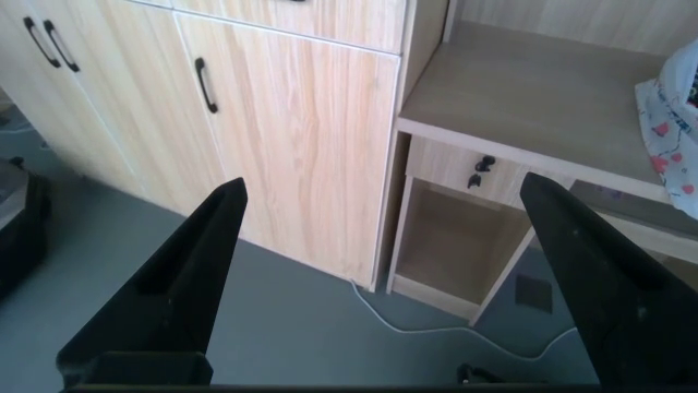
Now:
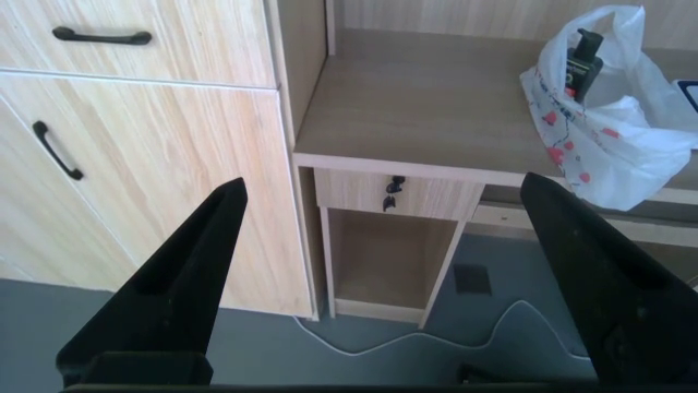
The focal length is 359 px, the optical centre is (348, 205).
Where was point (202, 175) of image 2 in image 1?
[313, 126]
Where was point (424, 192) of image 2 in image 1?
[511, 177]
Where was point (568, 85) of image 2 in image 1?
[691, 98]
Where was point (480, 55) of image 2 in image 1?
[595, 62]
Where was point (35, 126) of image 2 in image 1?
[196, 61]
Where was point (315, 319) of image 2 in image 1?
[372, 290]
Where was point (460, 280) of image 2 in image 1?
[522, 290]
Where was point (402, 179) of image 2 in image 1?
[493, 161]
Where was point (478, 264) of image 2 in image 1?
[544, 280]
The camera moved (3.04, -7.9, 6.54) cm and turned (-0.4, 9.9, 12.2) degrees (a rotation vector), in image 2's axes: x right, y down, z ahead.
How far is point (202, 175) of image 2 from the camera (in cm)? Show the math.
Match in image 1: (313, 126)
Lens distortion: small
Without the rotation = (313, 126) rotated by (0.4, -9.9, -12.2) degrees = (232, 137)
Shift in y = 137 - 175 = -38 px
Pixels from centre = 137 - 205 = -68 px
Depth = (focal length * move down - pixels from centre * move ahead) / shift = (359 * (-7.9) - (-68) * 6.54) / (-38) = (-2836.1 - (-444.72)) / (-38) = -2391.38 / (-38) = 62.9 cm
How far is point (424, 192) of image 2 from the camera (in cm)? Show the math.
Match in image 1: (511, 177)
Lens distortion: small
Without the rotation = (511, 177) rotated by (0.4, -9.9, -12.2) degrees = (432, 151)
Shift in y = 151 - 192 = -41 px
Pixels from centre = 151 - 205 = -54 px
Depth = (focal length * move down - pixels from centre * move ahead) / shift = (359 * (-7.9) - (-54) * 6.54) / (-41) = (-2836.1 - (-353.16)) / (-41) = -2482.94 / (-41) = 60.6 cm
